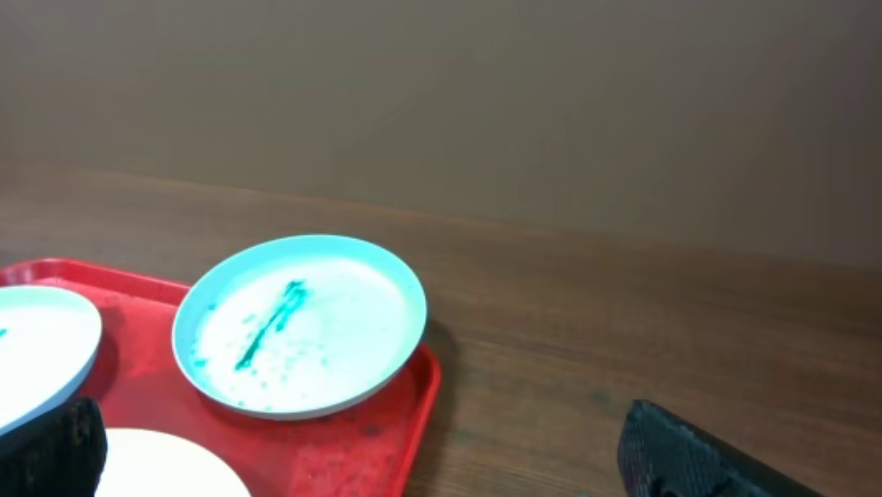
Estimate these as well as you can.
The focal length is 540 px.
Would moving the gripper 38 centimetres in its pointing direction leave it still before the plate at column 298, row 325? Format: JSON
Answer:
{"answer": false}
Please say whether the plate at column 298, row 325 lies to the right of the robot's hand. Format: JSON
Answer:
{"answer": false}
